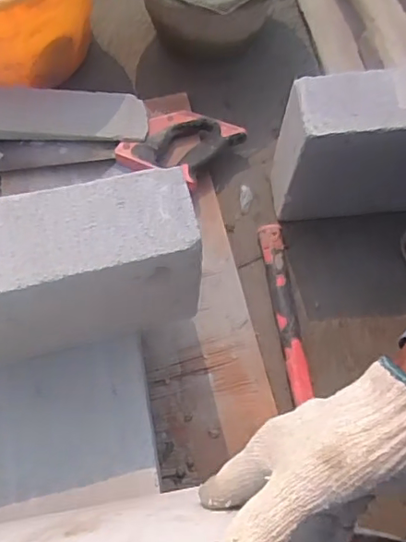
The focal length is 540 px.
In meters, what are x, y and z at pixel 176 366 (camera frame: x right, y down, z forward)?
(-0.032, 0.110, 0.631)

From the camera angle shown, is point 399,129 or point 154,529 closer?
point 154,529

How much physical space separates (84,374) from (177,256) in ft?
0.738

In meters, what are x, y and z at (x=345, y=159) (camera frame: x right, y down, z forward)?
(0.148, -0.117, 0.566)

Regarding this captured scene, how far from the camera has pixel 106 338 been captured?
563mm

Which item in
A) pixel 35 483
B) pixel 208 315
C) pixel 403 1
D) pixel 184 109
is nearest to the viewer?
pixel 35 483

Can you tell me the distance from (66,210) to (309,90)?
0.286 m

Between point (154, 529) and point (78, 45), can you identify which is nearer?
point (154, 529)

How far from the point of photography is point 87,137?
699 mm

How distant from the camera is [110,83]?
0.804 metres

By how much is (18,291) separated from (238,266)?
359 millimetres

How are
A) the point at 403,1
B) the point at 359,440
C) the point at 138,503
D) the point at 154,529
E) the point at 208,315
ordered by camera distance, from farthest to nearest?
the point at 403,1 → the point at 208,315 → the point at 138,503 → the point at 154,529 → the point at 359,440

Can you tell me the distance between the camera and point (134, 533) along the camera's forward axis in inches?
15.12

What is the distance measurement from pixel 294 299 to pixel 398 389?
32.9 centimetres

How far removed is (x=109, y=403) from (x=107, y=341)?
63 mm

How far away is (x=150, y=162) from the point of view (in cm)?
67.9

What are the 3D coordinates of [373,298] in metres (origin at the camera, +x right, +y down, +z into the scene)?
(0.212, 0.033, 0.691)

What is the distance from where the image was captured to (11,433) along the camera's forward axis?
0.535m

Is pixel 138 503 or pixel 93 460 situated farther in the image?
pixel 93 460

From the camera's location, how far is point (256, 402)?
628 mm

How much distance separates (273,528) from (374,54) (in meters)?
0.660

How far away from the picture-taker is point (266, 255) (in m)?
0.670

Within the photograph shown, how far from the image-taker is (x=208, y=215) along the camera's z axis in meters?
0.693
